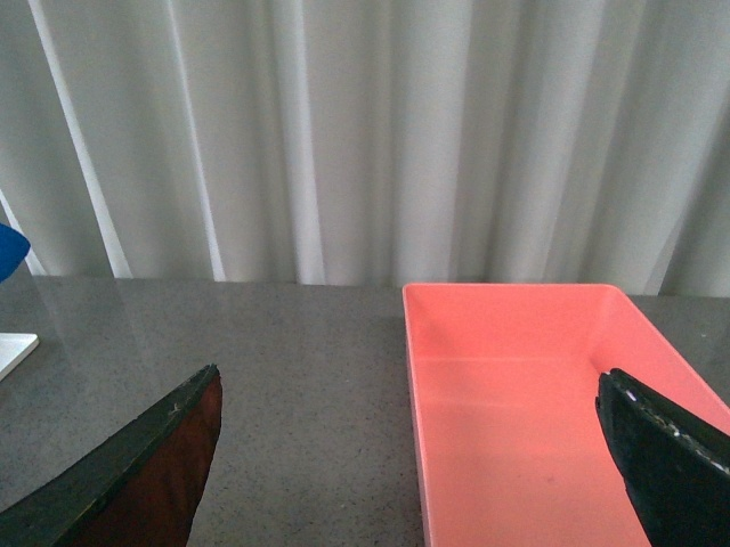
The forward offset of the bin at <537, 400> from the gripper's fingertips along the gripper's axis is 11.0 inches.
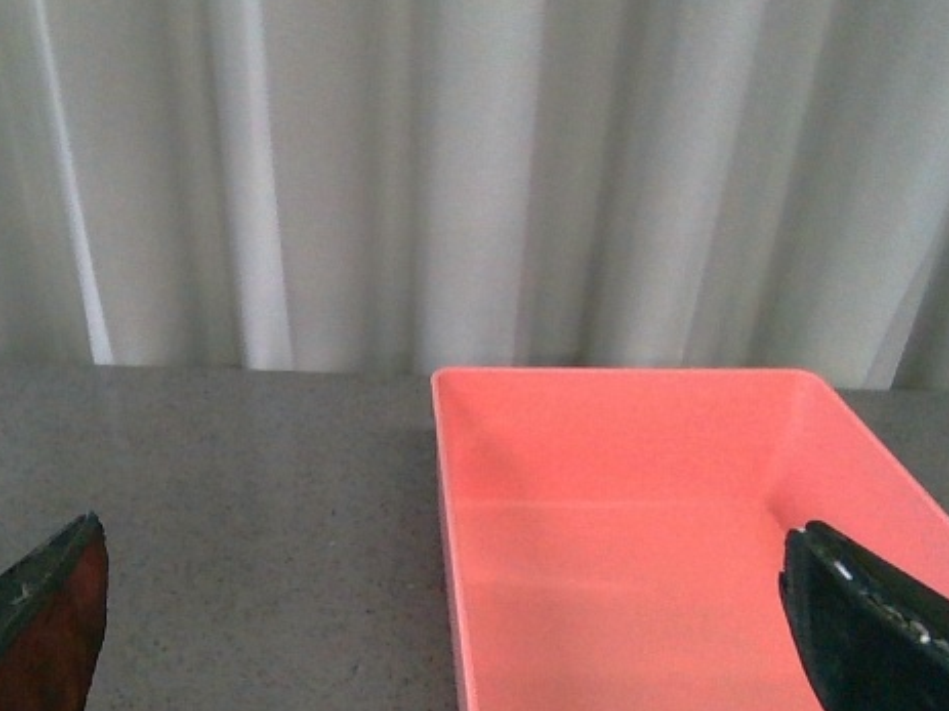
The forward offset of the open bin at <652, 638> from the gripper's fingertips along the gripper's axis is 9.2 inches.
